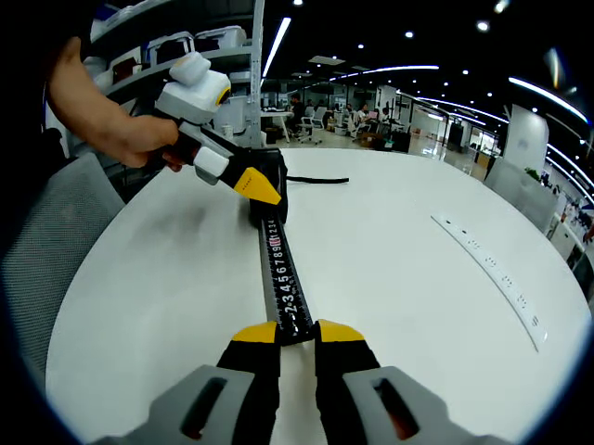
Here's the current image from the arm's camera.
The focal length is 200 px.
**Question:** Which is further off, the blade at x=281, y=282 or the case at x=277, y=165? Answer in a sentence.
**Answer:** Of the two, the blade at x=281, y=282 and the case at x=277, y=165, the farther is the case.

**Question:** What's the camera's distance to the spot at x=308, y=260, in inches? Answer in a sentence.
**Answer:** From the lens, the spot at x=308, y=260 is about 7.8 inches away.

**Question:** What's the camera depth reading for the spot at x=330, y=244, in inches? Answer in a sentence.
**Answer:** Seen from the camera, the spot at x=330, y=244 lies at a depth of 8.7 inches.

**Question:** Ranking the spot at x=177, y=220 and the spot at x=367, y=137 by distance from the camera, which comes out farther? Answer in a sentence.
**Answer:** Seen from the camera, of the spot at x=177, y=220 and the spot at x=367, y=137 the further one is the spot at x=367, y=137.

